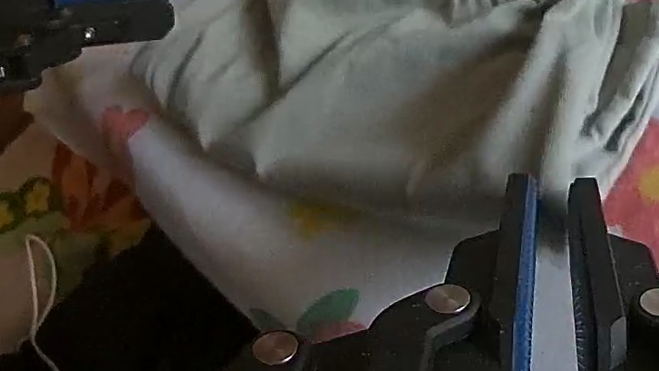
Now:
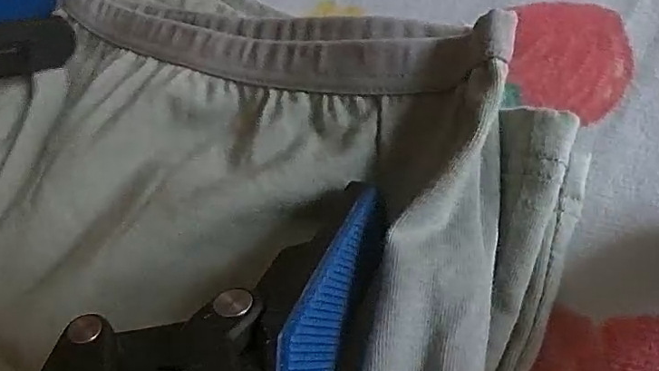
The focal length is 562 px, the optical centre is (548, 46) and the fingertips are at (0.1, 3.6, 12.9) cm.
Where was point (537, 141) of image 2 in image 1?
[653, 12]
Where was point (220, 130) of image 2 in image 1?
[419, 2]
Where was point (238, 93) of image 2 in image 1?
out of view
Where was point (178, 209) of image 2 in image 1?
[389, 46]
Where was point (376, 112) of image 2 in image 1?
out of view
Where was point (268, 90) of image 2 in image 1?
out of view
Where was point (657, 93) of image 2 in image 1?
out of view
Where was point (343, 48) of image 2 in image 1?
out of view
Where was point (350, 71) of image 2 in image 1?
out of view
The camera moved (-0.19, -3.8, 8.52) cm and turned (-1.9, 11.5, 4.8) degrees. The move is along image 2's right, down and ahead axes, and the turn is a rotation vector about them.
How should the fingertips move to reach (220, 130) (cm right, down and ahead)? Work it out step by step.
In image 1: (419, 2)
Lens distortion: too large to triangulate
Estimated depth: about 12.7 cm
Right of the camera: about -8.5 cm
Down from the camera: about 2.2 cm
Offset = (right, down, depth) - fingertips = (-8.5, 2.2, 12.7) - (0.1, 3.6, 12.9) = (-8.6, -1.4, -0.2) cm
If I closed now, would that point be between the fingertips? no
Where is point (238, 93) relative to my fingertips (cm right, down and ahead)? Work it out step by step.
In image 1: out of view, so can't triangulate
Estimated depth: about 13.4 cm
Right of the camera: about -8.3 cm
Down from the camera: about 1.3 cm
Offset = (right, down, depth) - fingertips = (-8.3, 1.3, 13.4) - (0.1, 3.6, 12.9) = (-8.4, -2.3, 0.5) cm
If I closed now, would that point be between the fingertips? no
